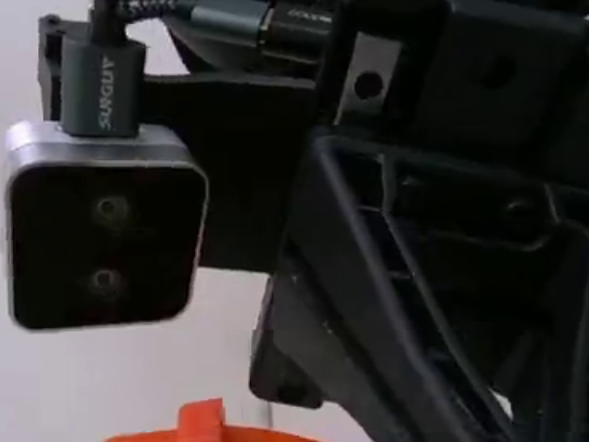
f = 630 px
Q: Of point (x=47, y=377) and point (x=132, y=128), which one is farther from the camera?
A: When point (x=132, y=128) and point (x=47, y=377) are compared by camera distance, the farther is point (x=47, y=377).
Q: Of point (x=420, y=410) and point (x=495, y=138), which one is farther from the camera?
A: When point (x=495, y=138) and point (x=420, y=410) are compared by camera distance, the farther is point (x=495, y=138).
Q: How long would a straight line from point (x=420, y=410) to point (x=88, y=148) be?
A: Taking depth into account, point (x=420, y=410) and point (x=88, y=148) are 8.2 centimetres apart.
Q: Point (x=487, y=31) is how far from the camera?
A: Point (x=487, y=31) appears at a camera distance of 12.7 centimetres.
